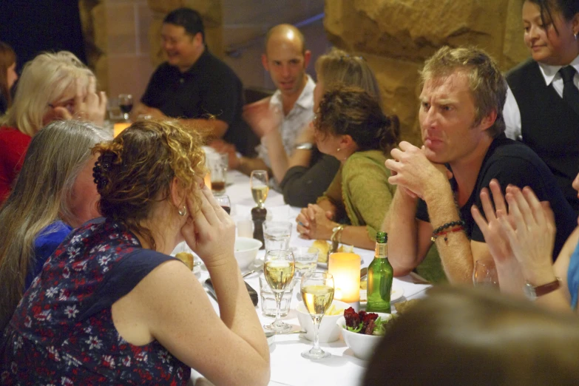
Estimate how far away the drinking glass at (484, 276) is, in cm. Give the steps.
Edges: (485, 260), (485, 286)
Real span ≈ 6.6 cm
Span in the image = 286 − 260 = 26 px
Focal length ≈ 640 px
Distance = focal length × real span / span in the image = 640 × 6.6 / 26 = 162.5 cm
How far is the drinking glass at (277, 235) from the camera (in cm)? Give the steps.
Edges: (277, 220), (277, 249)
Real span ≈ 10.3 cm
Span in the image = 249 − 220 = 29 px
Distance = focal length × real span / span in the image = 640 × 10.3 / 29 = 227.3 cm
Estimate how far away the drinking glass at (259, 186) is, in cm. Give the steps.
Edges: (258, 170), (261, 208)
Real span ≈ 16.8 cm
Span in the image = √((261 − 258)² + (208 − 170)²) = 38 px
Distance = focal length × real span / span in the image = 640 × 16.8 / 38 = 282.9 cm
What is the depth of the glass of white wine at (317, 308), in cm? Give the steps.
Edges: (317, 271), (317, 359)
Real span ≈ 21.5 cm
Span in the image = 359 − 271 = 88 px
Distance = focal length × real span / span in the image = 640 × 21.5 / 88 = 156.4 cm
